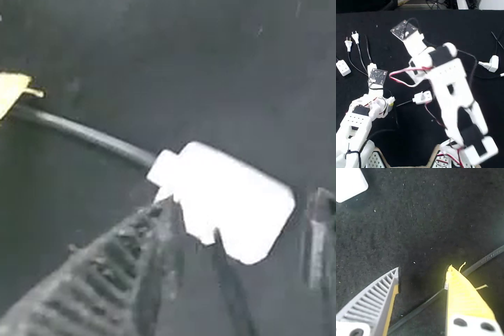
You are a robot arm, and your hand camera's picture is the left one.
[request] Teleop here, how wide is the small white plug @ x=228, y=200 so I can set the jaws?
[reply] Roughly 1.4 inches.
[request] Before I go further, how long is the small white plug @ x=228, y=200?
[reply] I make the small white plug @ x=228, y=200 about 2.4 inches.
